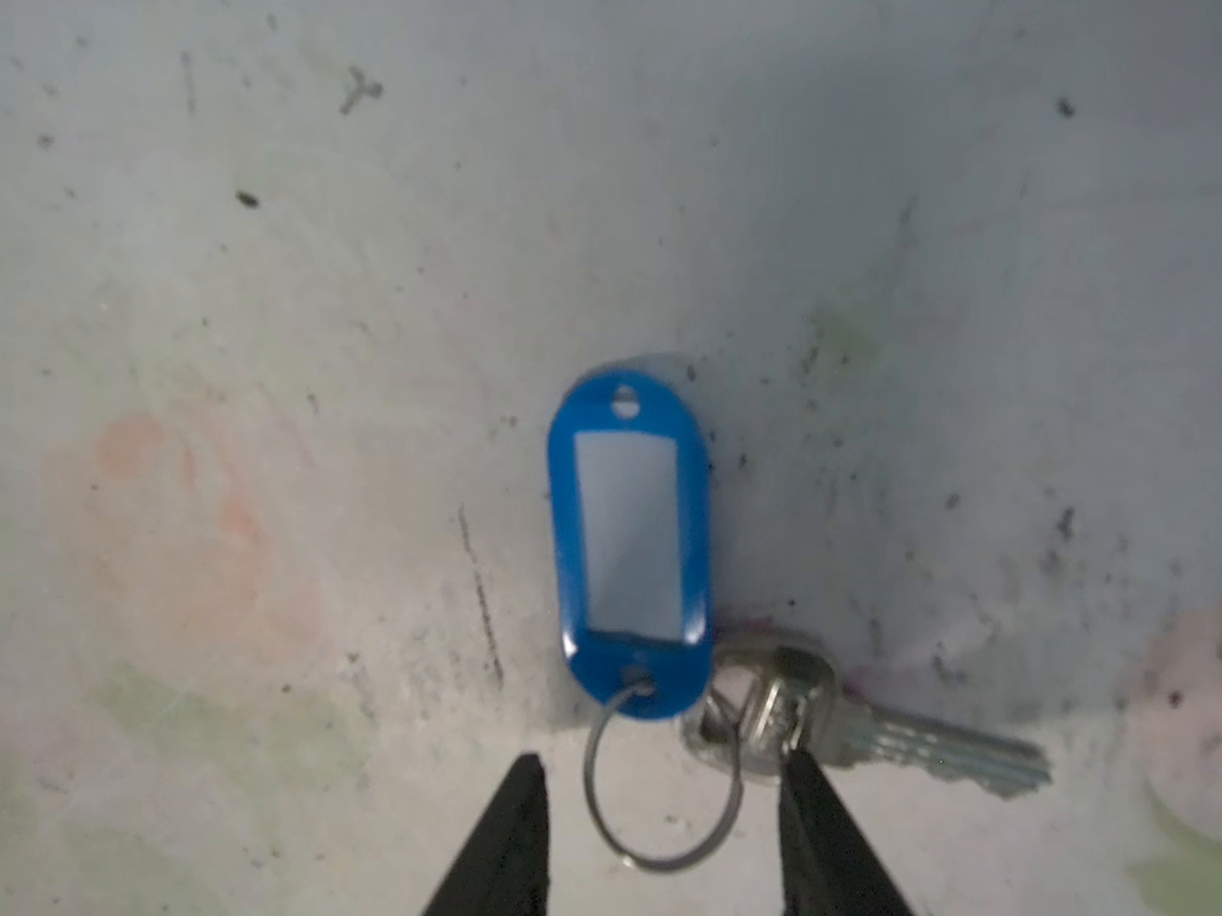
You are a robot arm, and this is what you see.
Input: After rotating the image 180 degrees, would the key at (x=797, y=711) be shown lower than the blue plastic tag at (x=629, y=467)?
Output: No.
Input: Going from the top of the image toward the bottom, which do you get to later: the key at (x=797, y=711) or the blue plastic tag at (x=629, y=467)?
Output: The key.
